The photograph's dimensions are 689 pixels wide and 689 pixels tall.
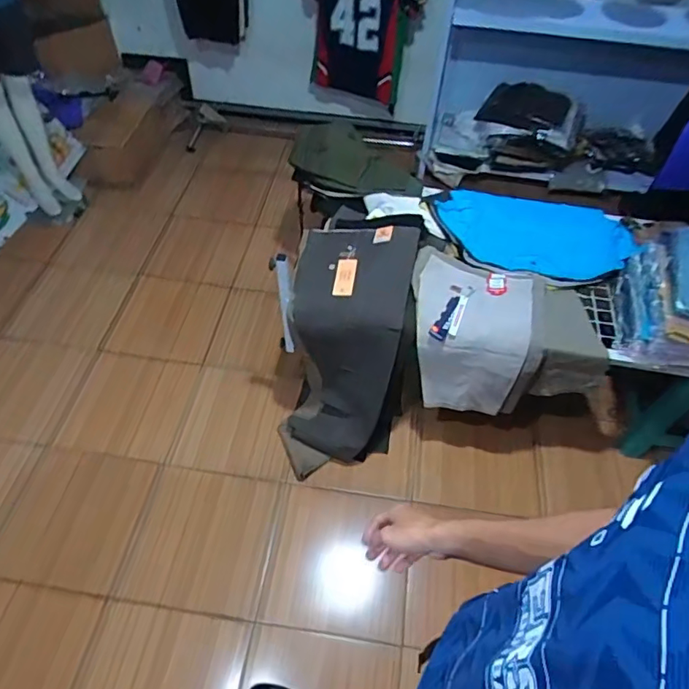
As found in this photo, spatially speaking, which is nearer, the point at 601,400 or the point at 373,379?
the point at 373,379

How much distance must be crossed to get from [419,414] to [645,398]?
77.4cm

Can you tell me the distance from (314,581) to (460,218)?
4.138ft

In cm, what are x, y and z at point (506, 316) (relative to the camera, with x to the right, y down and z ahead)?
(47.1, -8.2, 151.0)

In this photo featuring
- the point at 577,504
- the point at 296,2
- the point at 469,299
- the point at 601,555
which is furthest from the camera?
the point at 296,2

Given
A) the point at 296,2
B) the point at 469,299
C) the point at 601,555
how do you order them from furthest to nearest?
the point at 296,2
the point at 469,299
the point at 601,555

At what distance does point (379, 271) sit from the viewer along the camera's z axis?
1.505 meters

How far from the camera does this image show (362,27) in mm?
2549

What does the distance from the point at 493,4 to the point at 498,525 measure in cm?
258.7

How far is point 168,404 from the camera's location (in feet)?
6.169

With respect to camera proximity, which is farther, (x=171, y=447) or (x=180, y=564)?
(x=171, y=447)

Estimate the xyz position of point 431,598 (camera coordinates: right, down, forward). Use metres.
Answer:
(0.228, 0.663, 1.357)

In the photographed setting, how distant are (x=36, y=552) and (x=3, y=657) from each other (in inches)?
10.75

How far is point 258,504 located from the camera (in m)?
1.681

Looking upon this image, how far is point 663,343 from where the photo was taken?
1.397 metres

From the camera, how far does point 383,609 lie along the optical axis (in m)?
1.592

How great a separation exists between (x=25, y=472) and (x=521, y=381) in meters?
1.628

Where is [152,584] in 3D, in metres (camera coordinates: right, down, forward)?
(-0.562, 0.703, 1.520)

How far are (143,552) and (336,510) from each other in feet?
1.977

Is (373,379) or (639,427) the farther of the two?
(639,427)

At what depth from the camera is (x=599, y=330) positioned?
1571 millimetres

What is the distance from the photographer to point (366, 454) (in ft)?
5.810

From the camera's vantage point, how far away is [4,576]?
1513 millimetres
